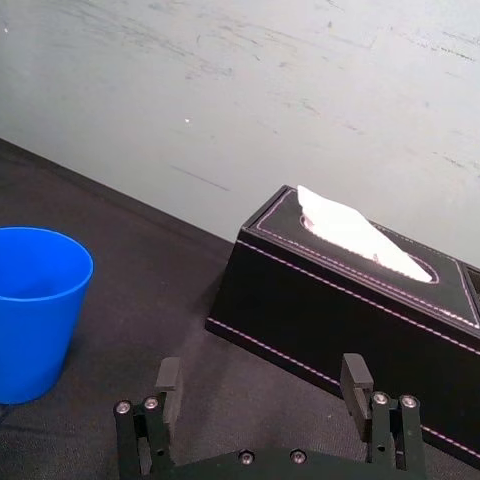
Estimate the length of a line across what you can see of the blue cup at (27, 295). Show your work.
Physical size ≈ 9.3 cm
Endpoints: (12, 227), (48, 389)
Size in pixels = √((48 − 12)² + (389 − 227)²) = 166 px
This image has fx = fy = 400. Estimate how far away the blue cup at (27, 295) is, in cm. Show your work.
Depth = focal length × physical size ÷ size in pixels = 400 × 9.3 ÷ 166 = 22.4 cm
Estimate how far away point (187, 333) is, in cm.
30.5
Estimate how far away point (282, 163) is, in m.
0.650
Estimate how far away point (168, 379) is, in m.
0.160
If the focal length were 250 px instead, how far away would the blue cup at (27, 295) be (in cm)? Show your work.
Depth = focal length × physical size ÷ size in pixels = 250 × 9.3 ÷ 166 = 14.0 cm
